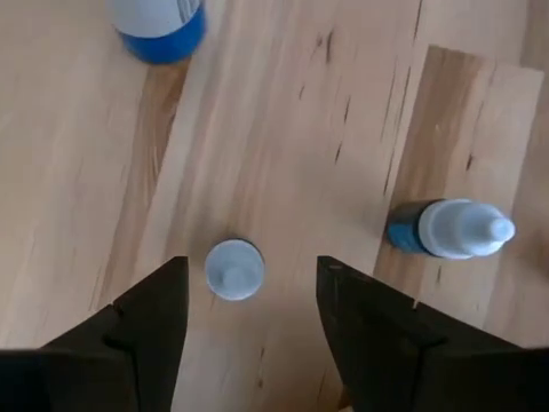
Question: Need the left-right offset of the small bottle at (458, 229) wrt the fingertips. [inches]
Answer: right 2.1

